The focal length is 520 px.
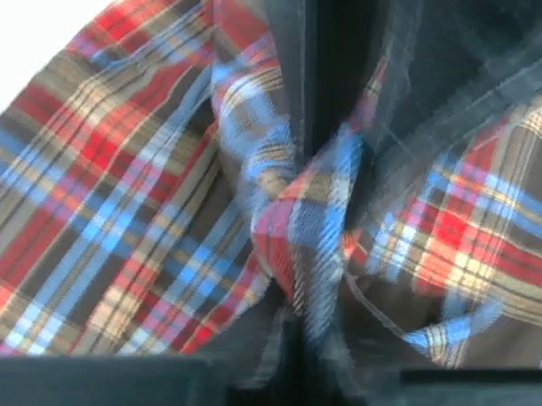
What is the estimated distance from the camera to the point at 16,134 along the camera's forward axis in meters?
0.293

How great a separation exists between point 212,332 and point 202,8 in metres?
0.193

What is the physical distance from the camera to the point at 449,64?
65mm

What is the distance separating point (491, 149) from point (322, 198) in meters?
0.250

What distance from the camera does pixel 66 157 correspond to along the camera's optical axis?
29.5cm

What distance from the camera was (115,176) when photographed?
295 mm

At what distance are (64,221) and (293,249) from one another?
224 millimetres

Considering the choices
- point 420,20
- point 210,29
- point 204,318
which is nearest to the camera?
point 420,20

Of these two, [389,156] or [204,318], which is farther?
[204,318]

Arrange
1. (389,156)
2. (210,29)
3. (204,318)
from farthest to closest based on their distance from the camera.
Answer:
(210,29) → (204,318) → (389,156)

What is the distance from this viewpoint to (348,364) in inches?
2.85

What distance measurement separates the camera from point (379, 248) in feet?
0.956

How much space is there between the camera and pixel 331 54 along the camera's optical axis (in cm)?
9.0

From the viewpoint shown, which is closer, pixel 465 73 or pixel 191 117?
pixel 465 73

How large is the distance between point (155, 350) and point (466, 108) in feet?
0.795

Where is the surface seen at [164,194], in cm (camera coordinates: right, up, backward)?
(-5.9, 0.5, -29.1)

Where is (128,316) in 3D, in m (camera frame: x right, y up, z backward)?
(-0.075, -0.060, -0.280)

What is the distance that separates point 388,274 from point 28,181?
0.206 m

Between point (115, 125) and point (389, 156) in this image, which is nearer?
point (389, 156)

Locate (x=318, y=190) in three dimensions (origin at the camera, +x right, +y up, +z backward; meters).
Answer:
(0.009, 0.002, -0.097)

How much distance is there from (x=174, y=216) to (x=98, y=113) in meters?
0.072

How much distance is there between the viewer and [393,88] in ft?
0.257

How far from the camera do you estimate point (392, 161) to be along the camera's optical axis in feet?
0.295
